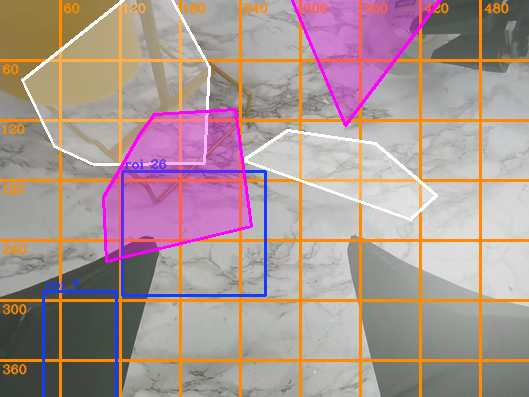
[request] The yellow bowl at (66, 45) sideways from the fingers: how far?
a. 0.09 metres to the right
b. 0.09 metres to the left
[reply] b. 0.09 metres to the left
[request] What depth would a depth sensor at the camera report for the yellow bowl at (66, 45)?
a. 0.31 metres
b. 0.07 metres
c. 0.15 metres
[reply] c. 0.15 metres
